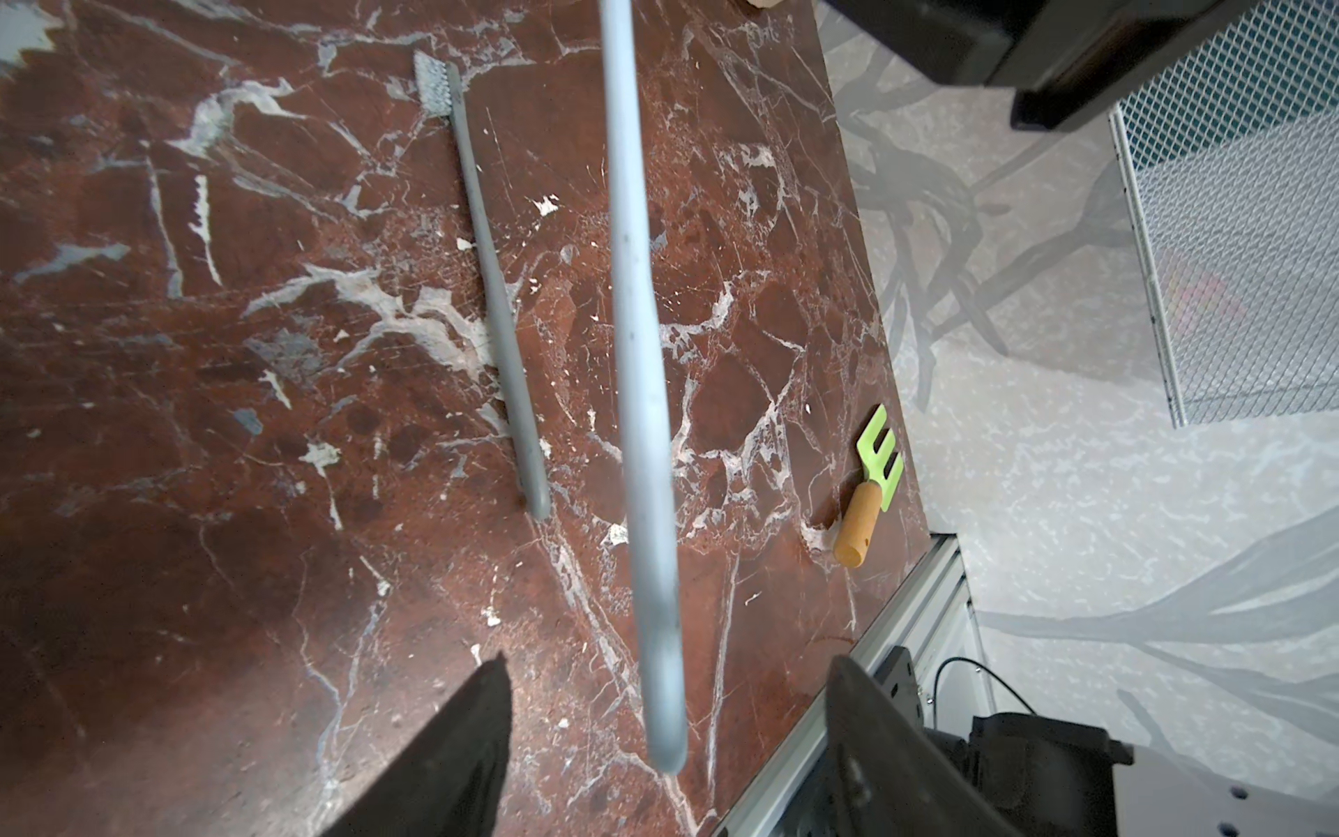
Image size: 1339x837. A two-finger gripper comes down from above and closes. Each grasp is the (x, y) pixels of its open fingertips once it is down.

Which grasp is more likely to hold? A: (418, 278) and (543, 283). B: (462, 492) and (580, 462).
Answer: A

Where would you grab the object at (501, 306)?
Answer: [[454, 289], [519, 290]]

